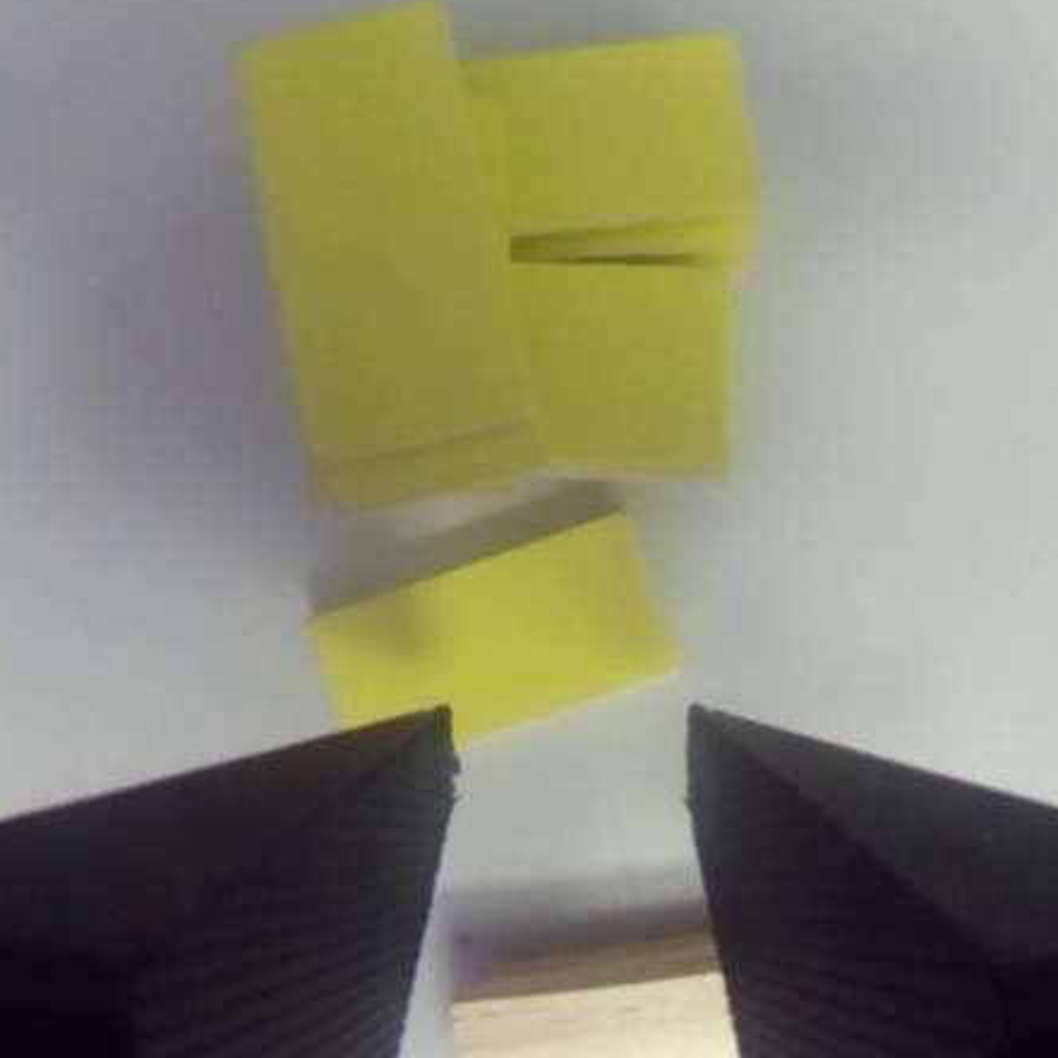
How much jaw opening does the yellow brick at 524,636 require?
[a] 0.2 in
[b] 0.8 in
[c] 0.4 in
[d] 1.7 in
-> b
